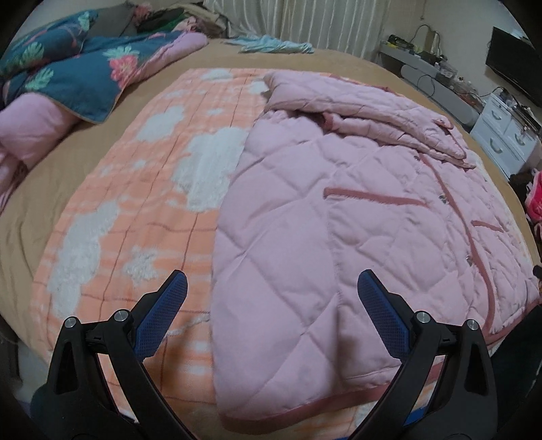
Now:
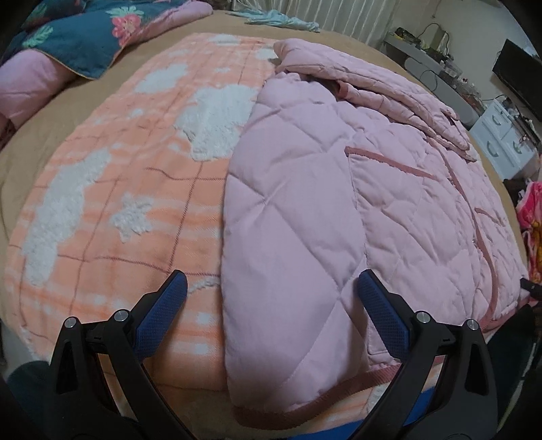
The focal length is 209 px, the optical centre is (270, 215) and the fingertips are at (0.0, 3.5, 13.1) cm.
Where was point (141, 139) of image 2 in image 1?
[144, 192]
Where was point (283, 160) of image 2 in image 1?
[261, 214]
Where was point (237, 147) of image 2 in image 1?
[224, 200]
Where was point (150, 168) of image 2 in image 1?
[153, 223]
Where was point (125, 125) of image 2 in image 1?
[130, 178]
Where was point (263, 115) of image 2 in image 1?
[247, 165]
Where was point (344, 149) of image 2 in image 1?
[323, 190]
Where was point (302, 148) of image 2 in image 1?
[280, 198]
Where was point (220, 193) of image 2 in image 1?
[211, 243]
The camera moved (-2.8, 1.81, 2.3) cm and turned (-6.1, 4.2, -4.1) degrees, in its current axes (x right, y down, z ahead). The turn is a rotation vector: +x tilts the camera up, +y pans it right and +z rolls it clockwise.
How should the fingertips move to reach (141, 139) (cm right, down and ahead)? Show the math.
Same point in image 1: (144, 192)
Lens distortion: too large to triangulate
Depth by eye: about 17.4 cm
Right of the camera: about -13.3 cm
Down from the camera: about -7.8 cm
From the fingertips = (right, down, depth) - fingertips = (-13.3, -7.8, 17.4) - (0.0, 3.5, 13.1) = (-13.3, -11.3, 4.3) cm
Between the fingers? no
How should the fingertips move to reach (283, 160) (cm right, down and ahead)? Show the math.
Same point in image 1: (261, 214)
Lens distortion: small
Corrected for the turn = (261, 214) rotated by (6.1, -4.2, 4.1) degrees = (246, 190)
Parallax in x = 246 - 283 = -37 px
Pixels from centre = 246 - 270 = -24 px
Depth = (focal length * move right - pixels from centre * move ahead) / parallax = (209 * (-2.8) - (-24) * 2.3) / (-37) = (-585.2 - (-55.2)) / (-37) = -530 / (-37) = 14.3 cm
Right of the camera = (x - centre x) * depth / focal length = (283 - 270) * 14.3 / 209 = 0.9 cm
Down from the camera = (y - centre y) * depth / focal length = (160 - 215) * 14.3 / 209 = -3.8 cm
From the fingertips = (right, down, depth) - fingertips = (0.9, -3.8, 14.3) - (0.0, 3.5, 13.1) = (0.9, -7.3, 1.2) cm
Between the fingers? no
